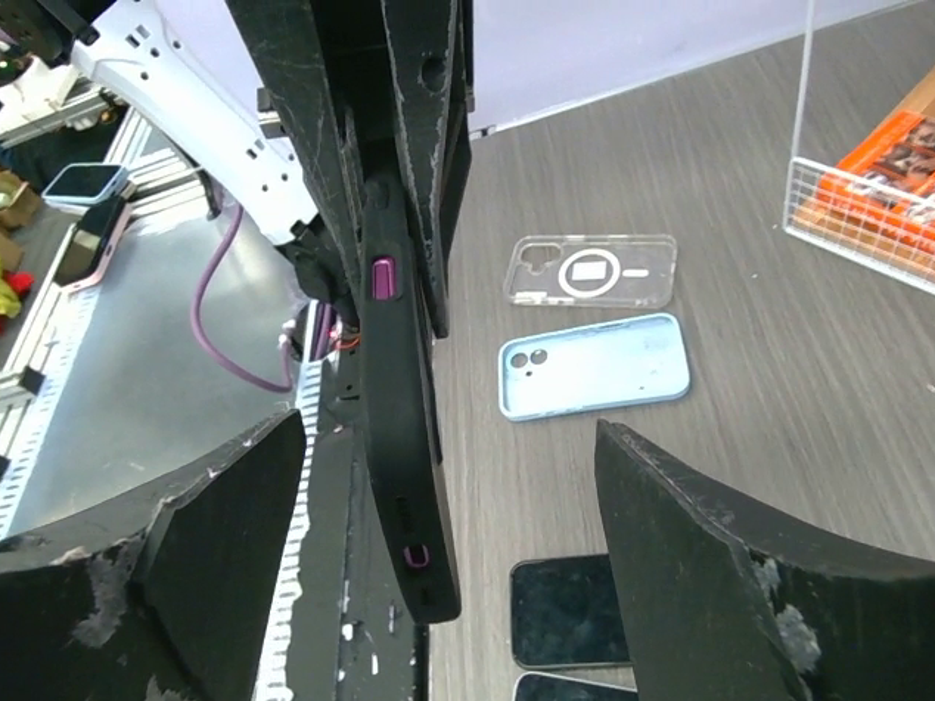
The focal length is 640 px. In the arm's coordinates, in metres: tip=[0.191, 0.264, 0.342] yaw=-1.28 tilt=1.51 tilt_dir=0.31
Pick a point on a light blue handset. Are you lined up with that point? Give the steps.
Light blue handset: pixel (609, 365)
Where the gripper would land, going straight down: (446, 428)
Error right in the image: about 0.026 m
Error up in the image: about 0.228 m
Image right, in the arm's axes = (cos(yaw), sin(yaw)) = (cos(-1.28), sin(-1.28)) = (0.287, -0.958)
Image up, in the arm's axes = (-sin(yaw), cos(yaw)) = (0.958, 0.287)
Move = error right * image right + error up * image up = 0.026 * (0.287, -0.958) + 0.228 * (0.958, 0.287) = (0.226, 0.041) m
New position = tip + move = (0.191, 0.264) + (0.226, 0.041) = (0.417, 0.305) m
Distance to move = sqrt(0.226^2 + 0.041^2) = 0.230 m
Lined up (within 0.02 m)? 0.230 >= 0.02, so no
